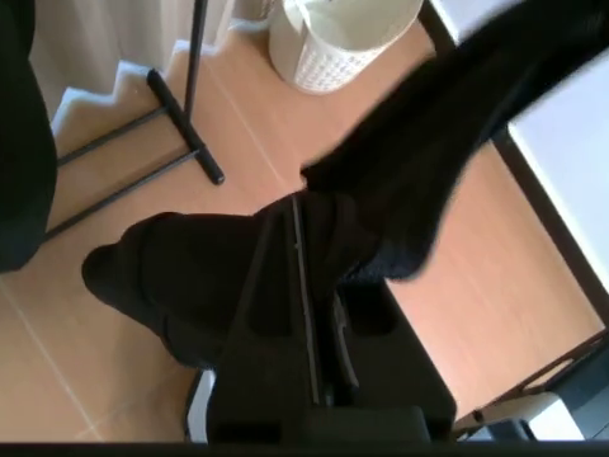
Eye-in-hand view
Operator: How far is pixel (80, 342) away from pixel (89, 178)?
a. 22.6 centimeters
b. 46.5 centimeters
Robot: b.
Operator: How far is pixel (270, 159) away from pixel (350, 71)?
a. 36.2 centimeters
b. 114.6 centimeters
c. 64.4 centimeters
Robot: a.
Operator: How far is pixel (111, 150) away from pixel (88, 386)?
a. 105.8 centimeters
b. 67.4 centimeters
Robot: b.
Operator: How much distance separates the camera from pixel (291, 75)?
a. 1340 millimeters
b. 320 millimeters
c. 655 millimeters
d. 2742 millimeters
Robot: a.
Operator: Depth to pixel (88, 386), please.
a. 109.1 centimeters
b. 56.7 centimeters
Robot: a.
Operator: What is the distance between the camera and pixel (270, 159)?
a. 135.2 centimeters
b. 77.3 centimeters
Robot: a.
